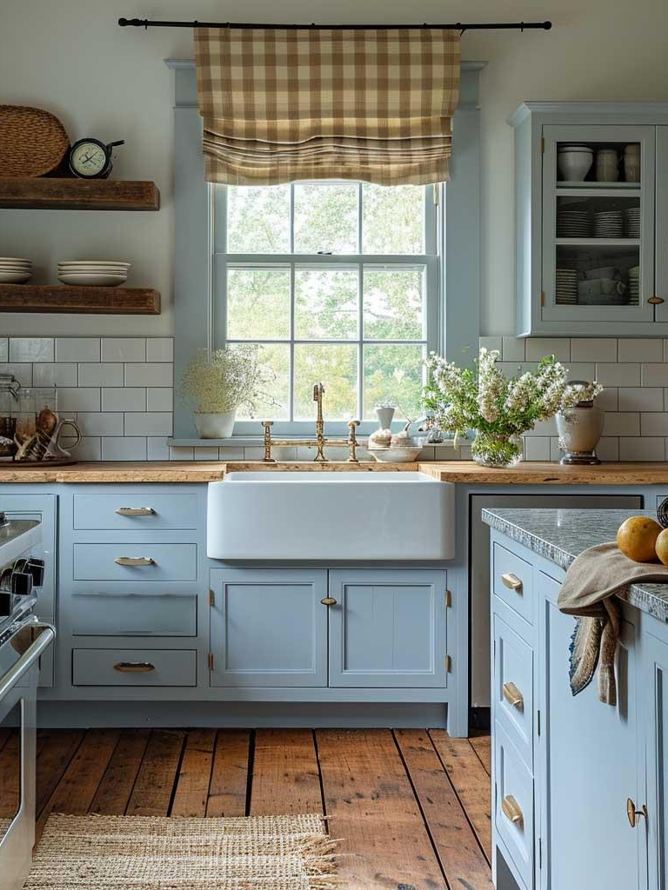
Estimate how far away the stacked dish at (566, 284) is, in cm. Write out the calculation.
Edges: (567, 268), (566, 304)
Real span ≈ 14.2 cm
Span in pixels = √((567 − 566)² + (304 − 268)²) = 36 px
Focal length ≈ 950 px
Depth = focal length × real span / span in pixels = 950 × 14.2 / 36 = 374.7 cm
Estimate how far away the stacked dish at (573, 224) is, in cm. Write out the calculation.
Edges: (555, 222), (590, 222)
Real span ≈ 13.6 cm
Span in pixels = 590 − 555 = 35 px
Depth = focal length × real span / span in pixels = 950 × 13.6 / 35 = 369.1 cm
